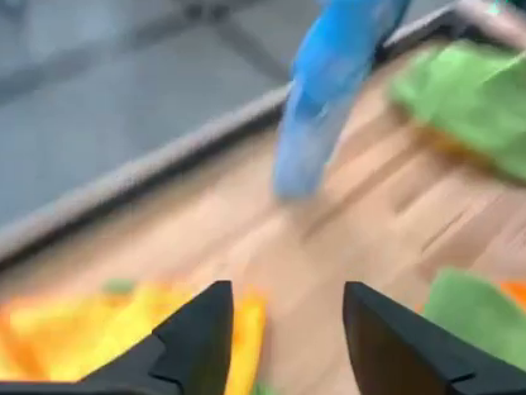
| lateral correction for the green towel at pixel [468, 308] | Right by 168 mm |
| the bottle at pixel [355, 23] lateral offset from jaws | Right by 61 mm |
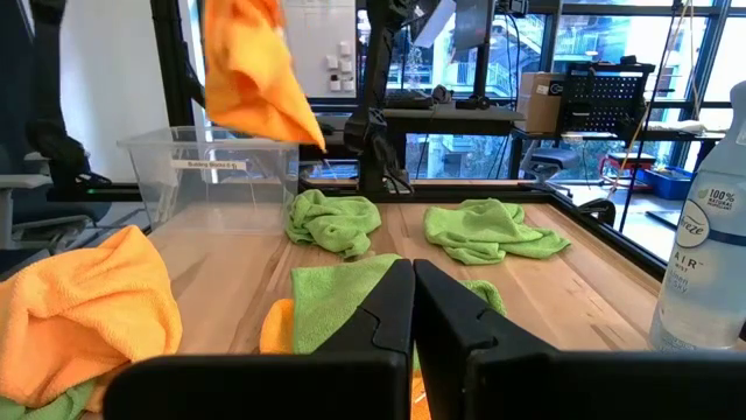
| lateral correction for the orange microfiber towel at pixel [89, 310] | Left by 236 mm |
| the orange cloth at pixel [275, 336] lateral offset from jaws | Left by 108 mm |
